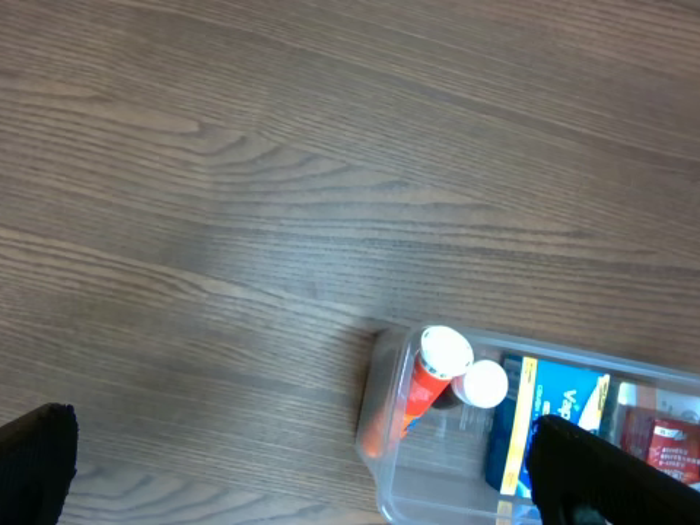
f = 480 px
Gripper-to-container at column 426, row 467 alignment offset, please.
right 107 millimeters and down 262 millimeters
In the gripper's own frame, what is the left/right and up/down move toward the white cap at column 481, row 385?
right 113 millimeters and down 126 millimeters
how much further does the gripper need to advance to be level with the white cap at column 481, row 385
160 millimeters
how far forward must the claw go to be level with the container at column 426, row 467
215 millimeters
